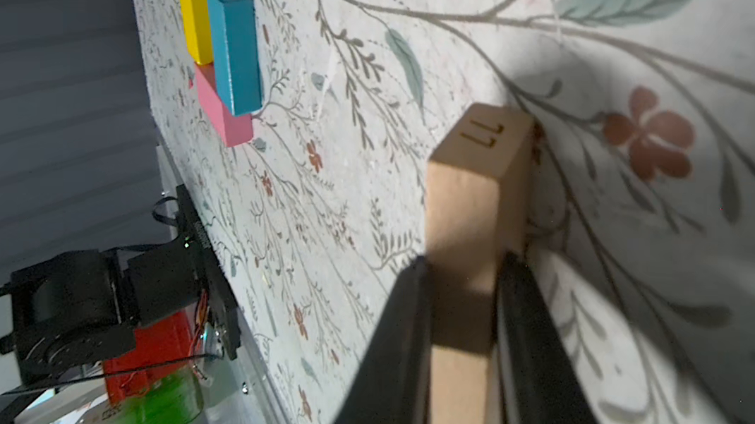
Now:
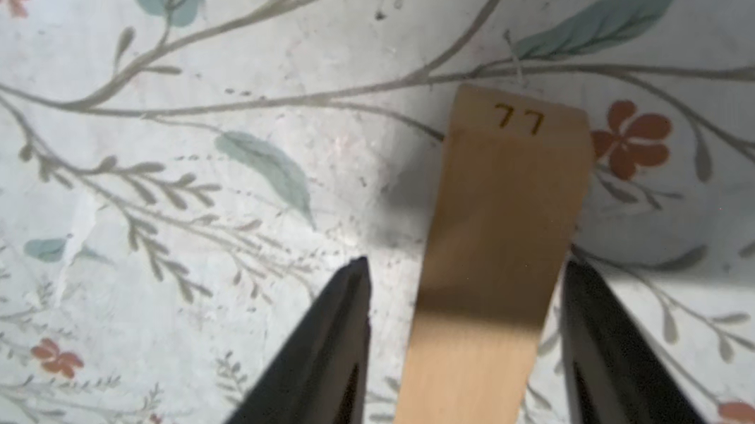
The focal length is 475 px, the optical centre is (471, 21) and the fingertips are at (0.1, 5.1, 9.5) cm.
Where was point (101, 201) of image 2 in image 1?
[338, 58]
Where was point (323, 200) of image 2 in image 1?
[430, 102]
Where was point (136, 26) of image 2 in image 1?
out of view
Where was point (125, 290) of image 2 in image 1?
[341, 124]
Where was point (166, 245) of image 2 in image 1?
[359, 101]
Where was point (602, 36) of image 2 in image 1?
[629, 10]
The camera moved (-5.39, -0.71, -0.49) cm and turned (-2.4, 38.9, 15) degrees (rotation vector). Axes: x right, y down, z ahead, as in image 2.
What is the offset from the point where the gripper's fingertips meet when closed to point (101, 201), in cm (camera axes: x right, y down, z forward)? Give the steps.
Match in image 1: (338, 58)
Lens distortion: small
Corrected for the turn = (338, 58) rotated by (2.4, -38.9, -15) degrees = (-159, 170)
Parallax in x = -159 - 101 = -260 px
Pixels from centre = -159 - 471 = -630 px
Depth = (focal length * move right - pixels from centre * move ahead) / parallax = (475 * (-5.39) - (-630) * (-0.49)) / (-260) = (-2560.25 - 308.7) / (-260) = -2868.95 / (-260) = 11.0 cm
Right of the camera ~ -8.6 cm
Down from the camera ~ 3.9 cm
From the fingertips = (right, down, depth) - fingertips = (-8.6, 3.9, 11.0) - (0.1, 5.1, 9.5) = (-8.7, -1.2, 1.5) cm
Would the fingertips close on that exact spot? no
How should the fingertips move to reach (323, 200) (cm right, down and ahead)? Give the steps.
Match in image 1: (430, 102)
Lens distortion: small
Corrected for the turn = (430, 102) rotated by (2.4, -38.9, -15) degrees = (56, 169)
Parallax in x = 56 - 323 = -267 px
Pixels from centre = 56 - 471 = -415 px
Depth = (focal length * move right - pixels from centre * move ahead) / parallax = (475 * (-5.39) - (-415) * (-0.49)) / (-267) = (-2560.25 - 203.35) / (-267) = -2763.6 / (-267) = 10.4 cm
Right of the camera ~ -3.2 cm
Down from the camera ~ 3.6 cm
From the fingertips = (right, down, depth) - fingertips = (-3.2, 3.6, 10.4) - (0.1, 5.1, 9.5) = (-3.3, -1.5, 0.9) cm
Would the fingertips close on that exact spot? maybe
